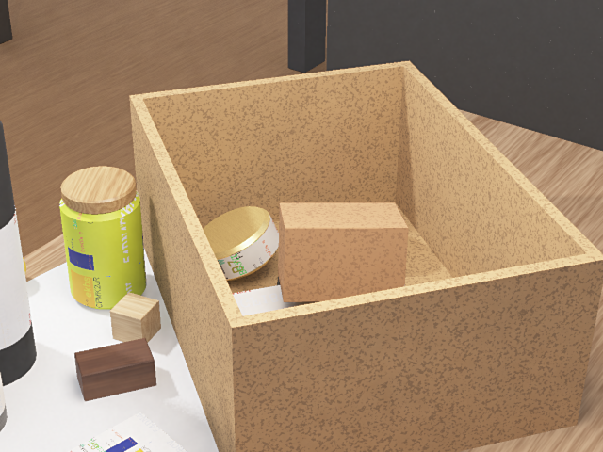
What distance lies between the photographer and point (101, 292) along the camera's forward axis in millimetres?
1067

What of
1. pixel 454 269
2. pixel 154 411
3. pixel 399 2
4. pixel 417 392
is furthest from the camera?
pixel 399 2

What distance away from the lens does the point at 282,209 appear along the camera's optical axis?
0.992 meters

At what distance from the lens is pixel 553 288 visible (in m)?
0.858

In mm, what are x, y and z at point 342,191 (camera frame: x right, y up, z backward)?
(45, 38, -1229)

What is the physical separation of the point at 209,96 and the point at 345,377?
1.290 feet

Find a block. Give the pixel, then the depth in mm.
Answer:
(135, 318), 1019 mm

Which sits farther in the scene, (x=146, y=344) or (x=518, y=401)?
(x=146, y=344)

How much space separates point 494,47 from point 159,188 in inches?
22.70

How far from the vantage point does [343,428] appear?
86.5 cm

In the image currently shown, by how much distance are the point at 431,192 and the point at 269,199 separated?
0.178 meters

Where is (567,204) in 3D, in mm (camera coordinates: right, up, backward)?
(303, 24, -1265)

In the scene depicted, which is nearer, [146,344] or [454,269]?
[146,344]

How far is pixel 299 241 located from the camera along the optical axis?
951 mm

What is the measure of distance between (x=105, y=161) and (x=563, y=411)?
209.4 centimetres

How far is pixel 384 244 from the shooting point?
3.147 feet

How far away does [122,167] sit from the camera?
284.8cm

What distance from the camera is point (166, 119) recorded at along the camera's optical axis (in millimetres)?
1117

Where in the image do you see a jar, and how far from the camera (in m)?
(103, 235), 1.034 m
